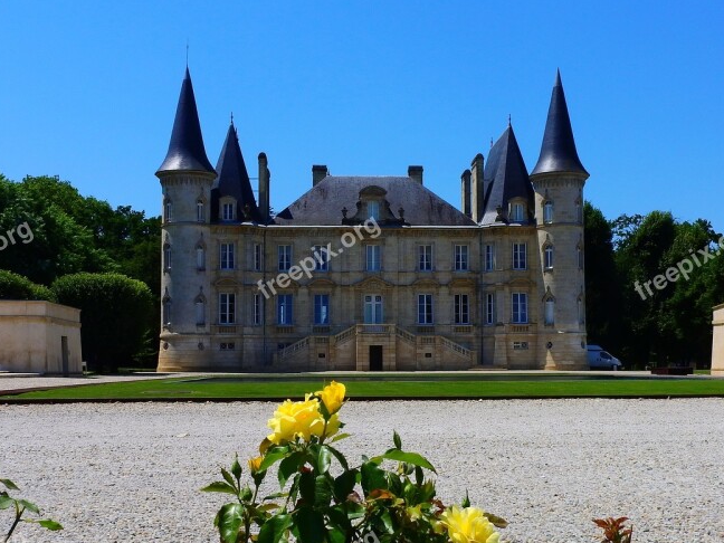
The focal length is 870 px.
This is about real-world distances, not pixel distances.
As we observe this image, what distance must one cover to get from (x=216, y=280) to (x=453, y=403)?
1268 inches

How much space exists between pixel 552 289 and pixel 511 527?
139 ft

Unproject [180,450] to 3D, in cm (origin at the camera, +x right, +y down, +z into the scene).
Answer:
(-205, 203, 970)

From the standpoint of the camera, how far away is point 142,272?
58190 mm

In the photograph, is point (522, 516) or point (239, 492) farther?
point (522, 516)

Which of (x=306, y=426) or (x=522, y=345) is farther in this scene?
(x=522, y=345)

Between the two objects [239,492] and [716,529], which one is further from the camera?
[716,529]

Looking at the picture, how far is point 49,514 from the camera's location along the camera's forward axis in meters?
6.21

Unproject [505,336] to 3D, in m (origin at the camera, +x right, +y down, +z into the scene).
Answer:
(7.86, 3.58, 47.44)

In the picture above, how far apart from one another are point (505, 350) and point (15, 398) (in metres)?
33.8

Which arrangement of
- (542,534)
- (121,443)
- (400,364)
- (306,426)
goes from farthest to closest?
1. (400,364)
2. (121,443)
3. (542,534)
4. (306,426)

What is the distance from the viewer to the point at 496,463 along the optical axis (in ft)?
28.6

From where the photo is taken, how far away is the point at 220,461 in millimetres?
8681

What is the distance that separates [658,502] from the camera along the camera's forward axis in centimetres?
673

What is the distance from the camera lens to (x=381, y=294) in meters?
48.5

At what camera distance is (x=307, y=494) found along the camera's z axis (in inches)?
81.0

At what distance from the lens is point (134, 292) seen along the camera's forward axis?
46.8 m

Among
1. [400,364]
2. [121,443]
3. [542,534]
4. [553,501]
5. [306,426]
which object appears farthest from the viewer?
[400,364]

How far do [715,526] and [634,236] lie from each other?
190ft

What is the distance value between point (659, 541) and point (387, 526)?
3.96 m

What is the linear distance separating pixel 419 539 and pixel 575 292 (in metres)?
46.4

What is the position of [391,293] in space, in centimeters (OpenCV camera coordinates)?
(166, 122, 4854)

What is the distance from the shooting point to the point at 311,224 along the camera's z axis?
49.2 metres
